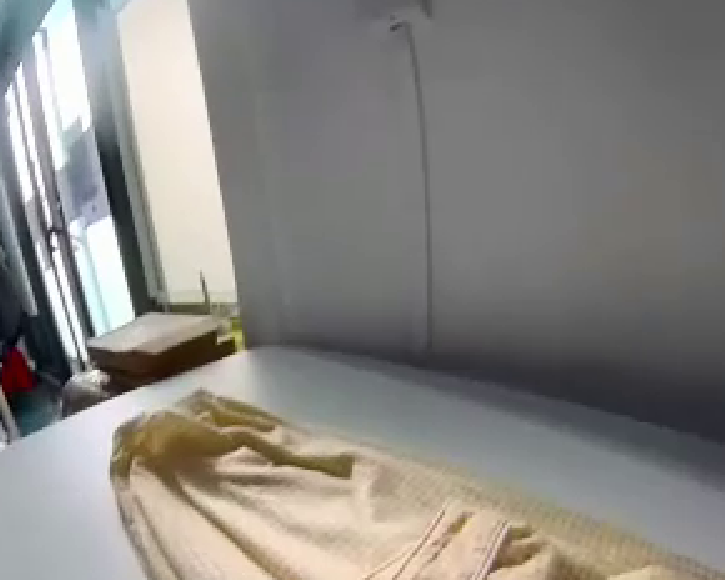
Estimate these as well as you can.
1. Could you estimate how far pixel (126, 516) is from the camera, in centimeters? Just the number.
21.2
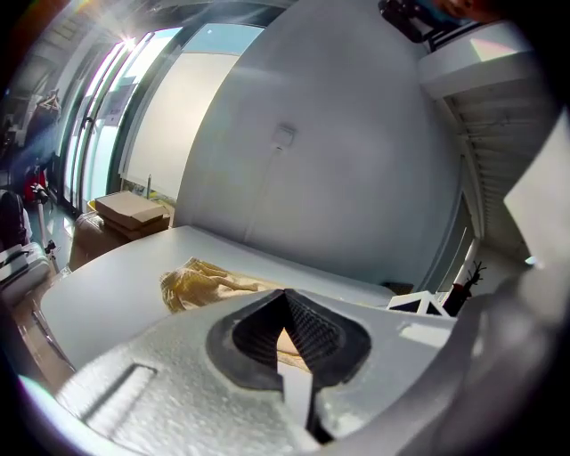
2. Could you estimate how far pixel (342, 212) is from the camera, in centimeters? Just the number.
67.0
